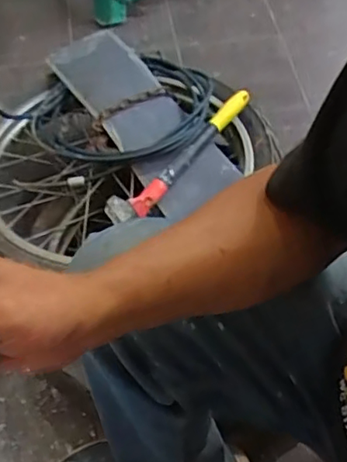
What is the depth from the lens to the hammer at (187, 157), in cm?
89.8
